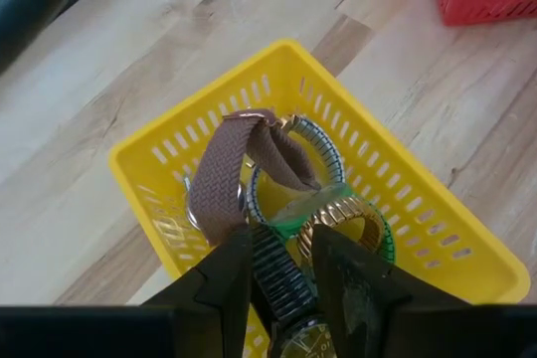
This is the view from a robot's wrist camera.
the yellow basket located at (450, 253) from fingertips, gripper axes: Right 77mm, down 23mm, forward 27mm
the brown strap located at (248, 132) from fingertips, gripper axes: Left 13mm, up 30mm, forward 32mm
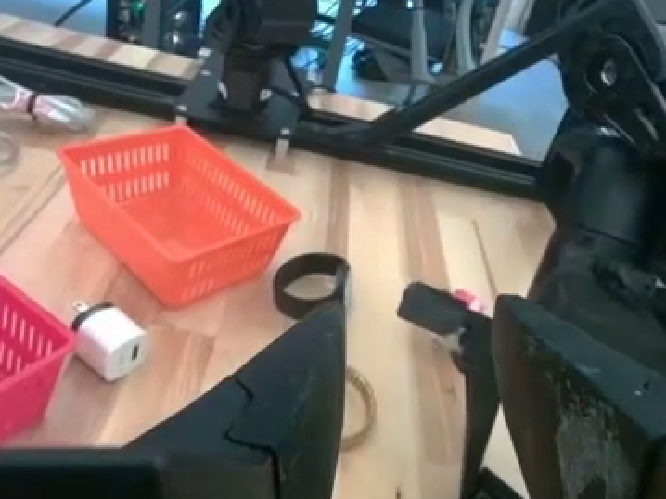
the charger located at (114, 342) from fingertips, gripper axes: Left 156mm, down 127mm, forward 197mm
